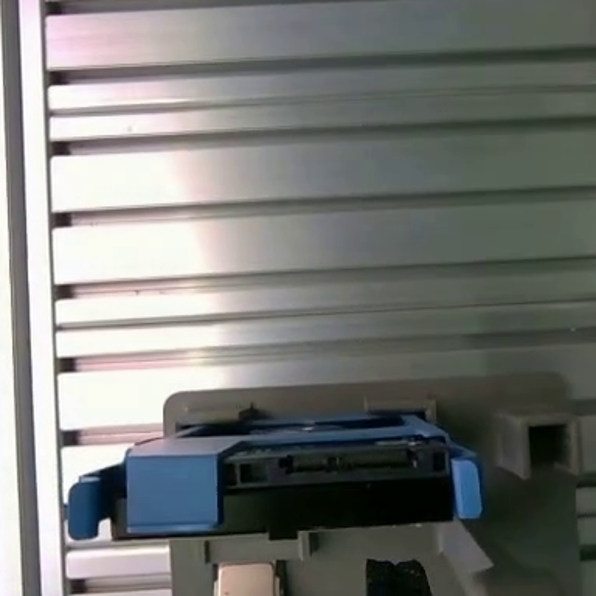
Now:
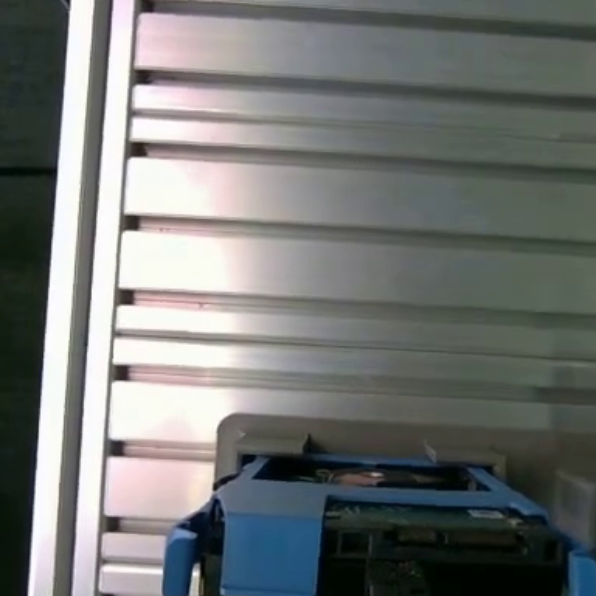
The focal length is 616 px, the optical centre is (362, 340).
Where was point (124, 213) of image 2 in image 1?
[53, 211]
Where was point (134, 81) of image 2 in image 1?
[48, 83]
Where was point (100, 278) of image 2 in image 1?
[35, 276]
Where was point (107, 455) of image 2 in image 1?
[61, 446]
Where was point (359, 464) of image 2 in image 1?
[297, 424]
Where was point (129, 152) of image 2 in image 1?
[51, 152]
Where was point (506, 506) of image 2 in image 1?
[413, 434]
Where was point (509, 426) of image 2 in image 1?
[446, 375]
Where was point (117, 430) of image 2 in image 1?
[68, 421]
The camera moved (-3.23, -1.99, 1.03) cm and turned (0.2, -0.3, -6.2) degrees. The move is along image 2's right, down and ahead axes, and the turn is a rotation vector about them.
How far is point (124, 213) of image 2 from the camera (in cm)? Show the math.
Match in image 1: (53, 211)
Lens distortion: small
Corrected for the turn = (53, 211) rotated by (-0.2, 0.3, 6.2) degrees = (73, 181)
Shift in x = 73 - 124 = -51 px
Pixels from centre = 73 - 362 = -289 px
Depth = (focal length · move right - pixels from centre · move ahead) / shift = (616 · (-3.23) - (-289) · 1.03) / (-51) = (-1989.68 - (-297.67)) / (-51) = -1692.01 / (-51) = 33.2 cm
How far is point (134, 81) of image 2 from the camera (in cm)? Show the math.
Match in image 1: (48, 83)
Lens distortion: small
Corrected for the turn = (48, 83) rotated by (-0.2, 0.3, 6.2) degrees = (82, 54)
Shift in x = 82 - 134 = -52 px
Pixels from centre = 82 - 362 = -280 px
Depth = (focal length · move right - pixels from centre · move ahead) / shift = (616 · (-3.23) - (-280) · 1.03) / (-52) = (-1989.68 - (-288.4)) / (-52) = -1701.28 / (-52) = 32.7 cm
